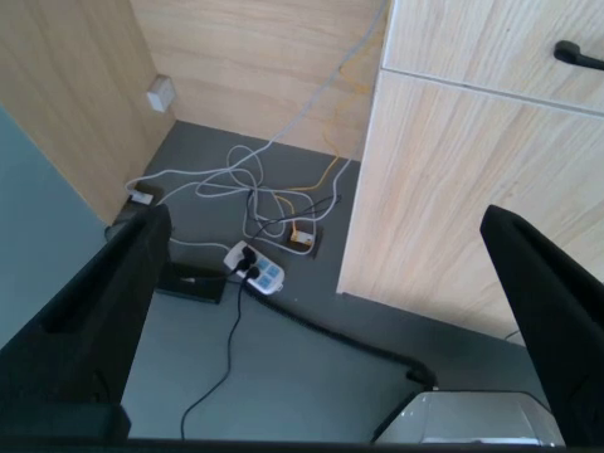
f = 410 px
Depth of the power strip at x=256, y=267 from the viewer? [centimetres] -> 112.6 cm
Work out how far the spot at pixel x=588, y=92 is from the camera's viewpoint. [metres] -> 0.440 m
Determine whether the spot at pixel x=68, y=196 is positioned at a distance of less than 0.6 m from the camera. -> nope
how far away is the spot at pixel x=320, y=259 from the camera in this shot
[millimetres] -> 1153 mm
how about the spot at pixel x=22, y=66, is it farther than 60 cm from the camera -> yep
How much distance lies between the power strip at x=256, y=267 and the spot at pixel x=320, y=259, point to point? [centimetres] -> 17.5 cm
